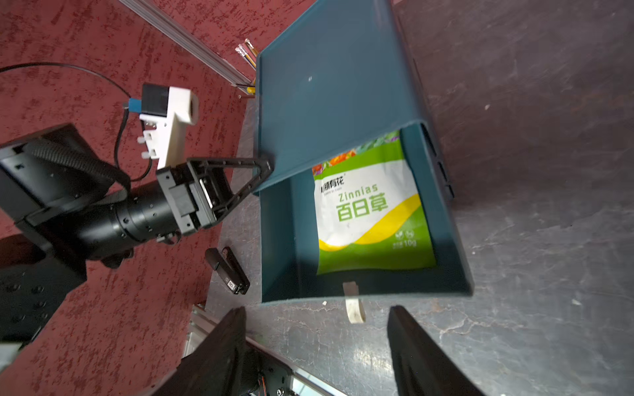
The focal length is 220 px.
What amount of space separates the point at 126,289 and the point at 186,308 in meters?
0.172

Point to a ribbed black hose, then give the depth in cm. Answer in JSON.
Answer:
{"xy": [75, 159], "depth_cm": 19.4}

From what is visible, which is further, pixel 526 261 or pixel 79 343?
pixel 79 343

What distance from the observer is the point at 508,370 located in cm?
25.4

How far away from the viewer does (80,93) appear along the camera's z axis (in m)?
0.511

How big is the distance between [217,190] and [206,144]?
589 millimetres

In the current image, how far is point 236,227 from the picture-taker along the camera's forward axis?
2.133 ft

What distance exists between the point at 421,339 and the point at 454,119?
1.219 ft

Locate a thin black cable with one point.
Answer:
[63, 65]

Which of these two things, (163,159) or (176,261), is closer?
(163,159)

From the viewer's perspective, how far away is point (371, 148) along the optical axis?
236mm

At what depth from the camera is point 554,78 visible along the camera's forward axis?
28.7cm

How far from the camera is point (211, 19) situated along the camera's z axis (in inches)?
24.93

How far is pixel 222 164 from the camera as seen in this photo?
0.231 metres

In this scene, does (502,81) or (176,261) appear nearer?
(502,81)

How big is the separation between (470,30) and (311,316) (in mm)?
545

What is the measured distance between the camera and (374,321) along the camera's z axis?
0.354m

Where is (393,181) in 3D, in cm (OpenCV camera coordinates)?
(7.9, -1.2, 22.0)

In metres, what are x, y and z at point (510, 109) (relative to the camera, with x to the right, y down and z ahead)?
(0.276, -0.111, 0.309)
